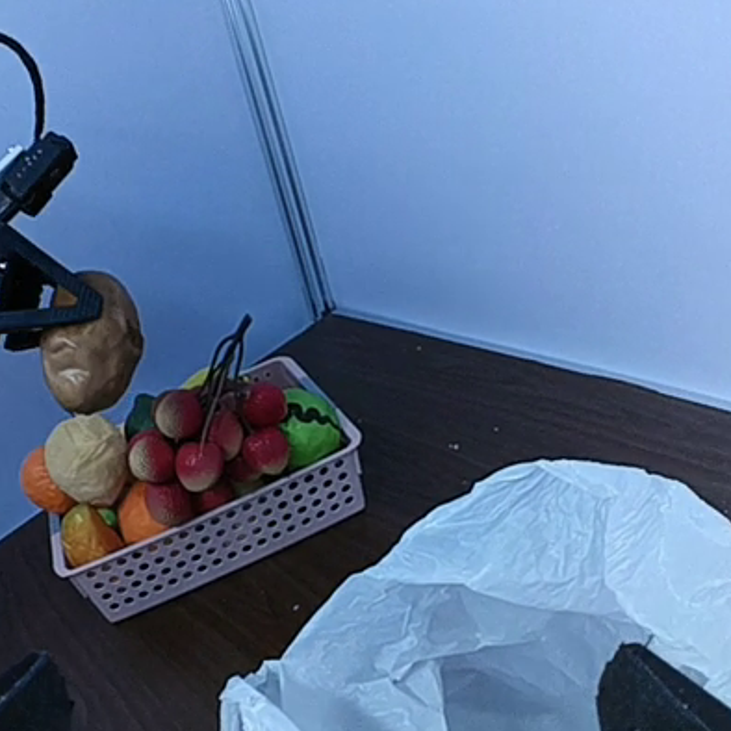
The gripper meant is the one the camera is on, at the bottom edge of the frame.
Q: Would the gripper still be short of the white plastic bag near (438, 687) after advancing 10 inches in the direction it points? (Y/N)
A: N
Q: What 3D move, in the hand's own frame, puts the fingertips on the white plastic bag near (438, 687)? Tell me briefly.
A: It's 2.3 inches right, 7.8 inches down and 5.8 inches forward.
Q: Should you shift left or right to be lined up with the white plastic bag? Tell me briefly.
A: Right for the white plastic bag.
